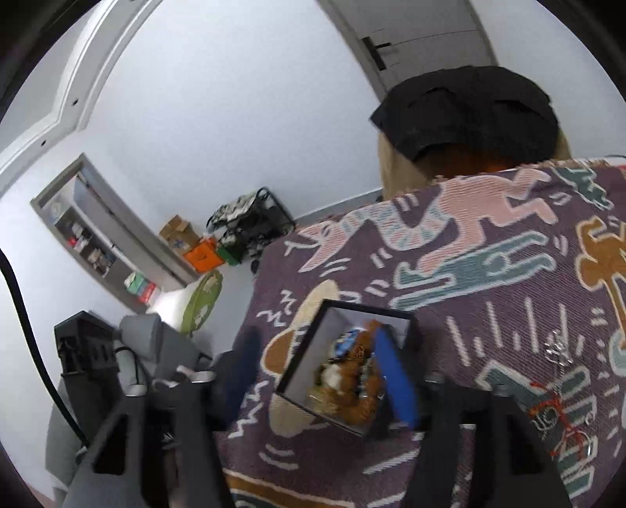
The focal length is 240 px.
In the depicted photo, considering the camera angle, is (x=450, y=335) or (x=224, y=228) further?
(x=224, y=228)

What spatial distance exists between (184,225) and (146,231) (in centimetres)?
49.4

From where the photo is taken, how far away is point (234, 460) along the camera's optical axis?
0.726 feet

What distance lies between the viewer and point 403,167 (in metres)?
0.472

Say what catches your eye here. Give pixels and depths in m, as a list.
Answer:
- box [309, 352]: 0.244 m

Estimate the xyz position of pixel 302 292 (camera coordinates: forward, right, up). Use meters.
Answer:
(0.373, -0.022, -0.037)

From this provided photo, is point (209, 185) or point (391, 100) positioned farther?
point (209, 185)

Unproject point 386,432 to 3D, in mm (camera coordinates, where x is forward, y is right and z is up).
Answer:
(183, 66, -155)

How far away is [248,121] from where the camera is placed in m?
1.366

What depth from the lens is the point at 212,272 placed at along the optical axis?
241.2 centimetres

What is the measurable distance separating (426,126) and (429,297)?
1.212ft

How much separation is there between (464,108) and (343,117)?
3.660 feet

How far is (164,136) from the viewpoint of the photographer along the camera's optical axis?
1.446 metres

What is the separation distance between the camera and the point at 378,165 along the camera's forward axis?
151.9 centimetres

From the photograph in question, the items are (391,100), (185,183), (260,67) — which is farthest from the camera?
(185,183)

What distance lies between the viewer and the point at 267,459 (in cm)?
21.2

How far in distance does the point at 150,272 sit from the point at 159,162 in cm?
152.6

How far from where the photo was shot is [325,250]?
16.17 inches
